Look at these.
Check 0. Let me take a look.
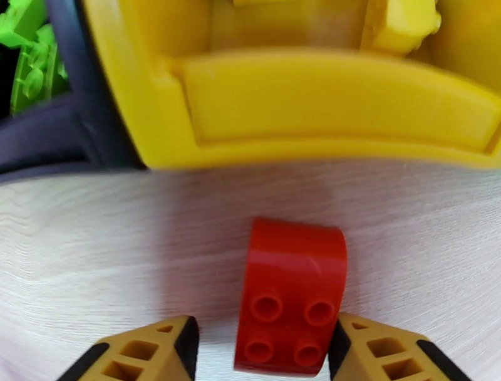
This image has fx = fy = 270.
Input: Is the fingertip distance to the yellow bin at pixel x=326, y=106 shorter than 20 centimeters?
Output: Yep.
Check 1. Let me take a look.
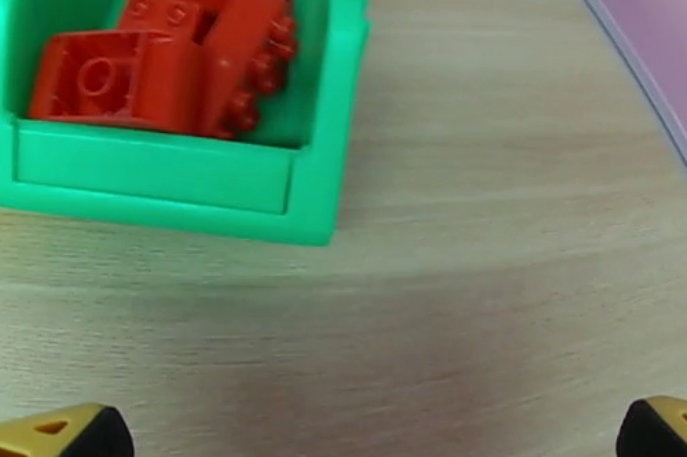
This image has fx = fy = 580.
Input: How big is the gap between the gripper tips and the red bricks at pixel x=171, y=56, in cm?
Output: 13 centimeters.
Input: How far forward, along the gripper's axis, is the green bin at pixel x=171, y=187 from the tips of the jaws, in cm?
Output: Around 8 centimeters forward.
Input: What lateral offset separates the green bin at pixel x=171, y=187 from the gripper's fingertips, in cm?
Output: Best guess: 6 centimeters to the left.
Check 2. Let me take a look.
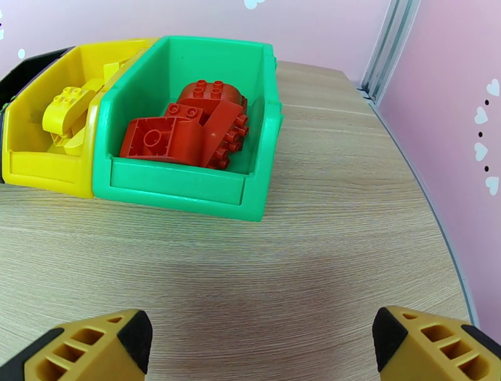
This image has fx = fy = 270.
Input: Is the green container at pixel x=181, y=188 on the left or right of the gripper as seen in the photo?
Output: That's left.
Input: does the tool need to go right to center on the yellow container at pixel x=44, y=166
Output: Nope.
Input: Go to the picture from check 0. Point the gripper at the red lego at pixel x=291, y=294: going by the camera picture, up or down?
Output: Looks like up.
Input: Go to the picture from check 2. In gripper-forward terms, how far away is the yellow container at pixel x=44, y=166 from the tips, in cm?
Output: Approximately 8 centimeters.
